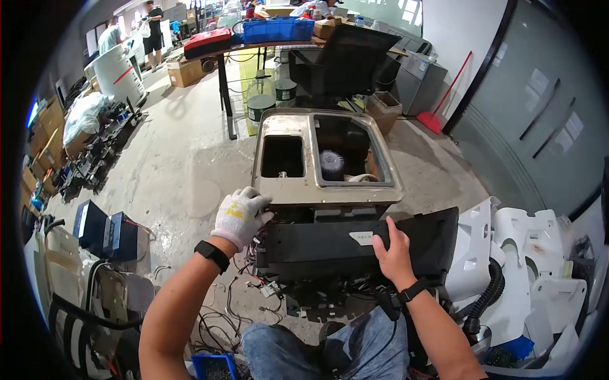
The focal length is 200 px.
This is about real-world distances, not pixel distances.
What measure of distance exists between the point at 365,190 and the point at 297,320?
688 millimetres

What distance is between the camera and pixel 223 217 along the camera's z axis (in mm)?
310

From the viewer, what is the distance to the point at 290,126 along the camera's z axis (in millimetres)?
558

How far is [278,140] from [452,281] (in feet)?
5.426

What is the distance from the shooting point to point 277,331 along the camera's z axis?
1.397 feet

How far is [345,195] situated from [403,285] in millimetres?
240

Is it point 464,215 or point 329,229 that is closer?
point 329,229

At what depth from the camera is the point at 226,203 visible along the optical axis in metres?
0.331

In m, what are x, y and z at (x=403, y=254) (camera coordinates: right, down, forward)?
(0.173, 0.110, 0.364)

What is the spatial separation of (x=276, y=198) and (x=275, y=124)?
265 mm

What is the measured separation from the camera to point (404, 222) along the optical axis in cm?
102.2

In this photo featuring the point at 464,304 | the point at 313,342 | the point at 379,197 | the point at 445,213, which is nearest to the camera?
the point at 379,197

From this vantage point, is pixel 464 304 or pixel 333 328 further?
pixel 333 328

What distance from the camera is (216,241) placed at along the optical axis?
282mm

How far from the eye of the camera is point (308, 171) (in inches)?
18.83

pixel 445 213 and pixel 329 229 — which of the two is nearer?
pixel 329 229

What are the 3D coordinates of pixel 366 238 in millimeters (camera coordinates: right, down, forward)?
(101, 81, 400)

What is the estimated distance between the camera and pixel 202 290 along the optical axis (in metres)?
0.243

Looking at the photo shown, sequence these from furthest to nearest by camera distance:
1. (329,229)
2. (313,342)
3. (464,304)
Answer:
1. (313,342)
2. (464,304)
3. (329,229)

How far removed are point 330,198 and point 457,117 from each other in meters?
2.220

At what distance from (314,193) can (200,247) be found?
0.268 meters

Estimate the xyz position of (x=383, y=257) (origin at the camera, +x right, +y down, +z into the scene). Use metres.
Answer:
(0.130, 0.114, 0.366)

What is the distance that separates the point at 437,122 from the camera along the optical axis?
1.830 metres
